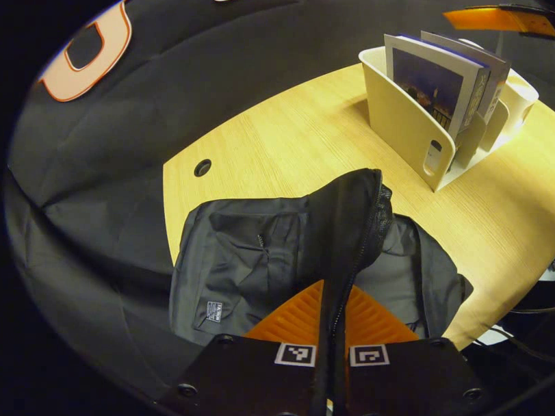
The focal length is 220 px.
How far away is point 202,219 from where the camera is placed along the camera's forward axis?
36.4 cm

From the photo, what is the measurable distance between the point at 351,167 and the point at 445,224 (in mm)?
209

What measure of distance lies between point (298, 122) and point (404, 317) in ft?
1.604

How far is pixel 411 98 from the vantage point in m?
0.224

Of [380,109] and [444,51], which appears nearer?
[444,51]

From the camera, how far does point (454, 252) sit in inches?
9.99

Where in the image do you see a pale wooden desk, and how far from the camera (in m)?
(304, 135), 0.457 m

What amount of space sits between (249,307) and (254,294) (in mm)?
25

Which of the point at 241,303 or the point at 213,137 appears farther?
the point at 213,137

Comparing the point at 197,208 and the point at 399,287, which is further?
the point at 197,208

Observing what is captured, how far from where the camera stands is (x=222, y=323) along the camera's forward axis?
0.275 m

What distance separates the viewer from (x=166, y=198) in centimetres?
54.3

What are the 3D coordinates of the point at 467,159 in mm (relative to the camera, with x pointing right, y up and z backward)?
(331, 99, -272)

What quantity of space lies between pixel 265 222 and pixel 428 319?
29.3cm

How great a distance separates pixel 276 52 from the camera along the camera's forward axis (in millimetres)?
414

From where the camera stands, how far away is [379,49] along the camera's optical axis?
0.253m

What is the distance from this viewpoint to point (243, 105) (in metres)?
0.548

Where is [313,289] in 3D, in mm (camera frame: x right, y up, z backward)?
(20, -55, -122)
